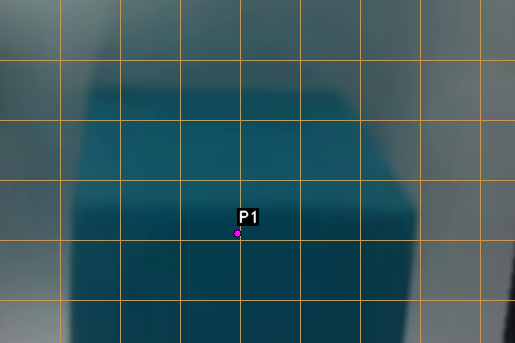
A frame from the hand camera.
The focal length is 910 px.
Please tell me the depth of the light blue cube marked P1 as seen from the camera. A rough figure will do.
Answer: ~11 centimeters.
